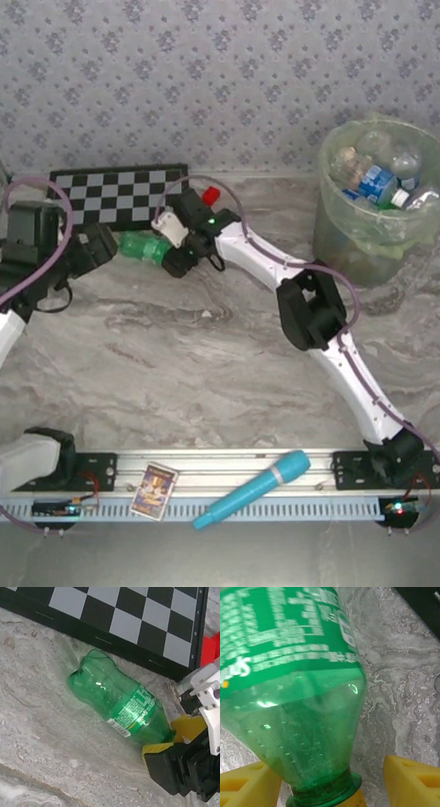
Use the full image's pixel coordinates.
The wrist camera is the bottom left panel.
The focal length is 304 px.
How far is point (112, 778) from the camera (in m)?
0.38
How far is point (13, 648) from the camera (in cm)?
37.1
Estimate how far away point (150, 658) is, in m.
0.41
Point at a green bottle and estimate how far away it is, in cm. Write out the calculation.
Position in the image: (119, 700)
Opposite edges: (107, 721), (139, 684)
Size in pixels = sqrt((139 - 107)**2 + (721 - 684)**2) = 49 px
Real size ~ 5.8 cm
Depth = focal length * real size / size in pixels = 304 * 5.8 / 49 = 36.0 cm
